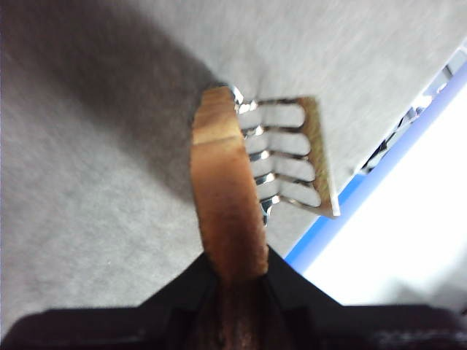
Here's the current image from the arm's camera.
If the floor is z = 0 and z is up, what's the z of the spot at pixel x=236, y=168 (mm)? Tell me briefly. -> It's 144 mm up.
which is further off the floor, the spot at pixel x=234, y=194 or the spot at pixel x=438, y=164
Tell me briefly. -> The spot at pixel x=234, y=194 is higher.
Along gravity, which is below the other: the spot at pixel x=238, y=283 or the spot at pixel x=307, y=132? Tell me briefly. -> The spot at pixel x=307, y=132 is lower.
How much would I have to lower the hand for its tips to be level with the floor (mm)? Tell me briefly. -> The tips are 119 mm up.
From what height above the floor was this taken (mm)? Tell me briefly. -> It's 225 mm up.
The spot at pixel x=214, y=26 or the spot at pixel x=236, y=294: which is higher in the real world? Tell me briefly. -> It's the spot at pixel x=236, y=294.
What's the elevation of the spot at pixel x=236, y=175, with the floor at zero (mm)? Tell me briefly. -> Its height is 145 mm.
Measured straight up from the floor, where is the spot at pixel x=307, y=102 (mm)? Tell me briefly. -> It's 51 mm up.
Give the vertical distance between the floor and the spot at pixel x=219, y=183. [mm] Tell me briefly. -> Its height is 144 mm.
